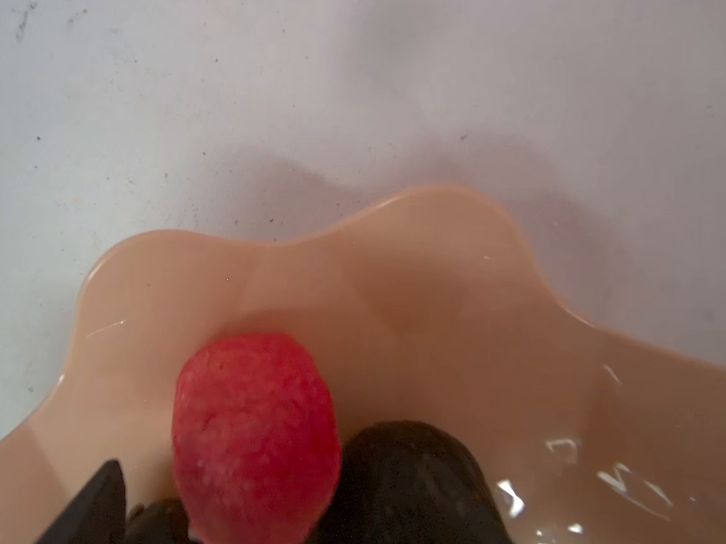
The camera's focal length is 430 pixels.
Work out which of point <160, 205> and point <114, 527> is closer to the camera.

point <114, 527>

Find the peach-pink fruit bowl. Give the pixel, then the depth in cm.

<469, 290>, 14.8 centimetres

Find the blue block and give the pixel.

blue block not visible

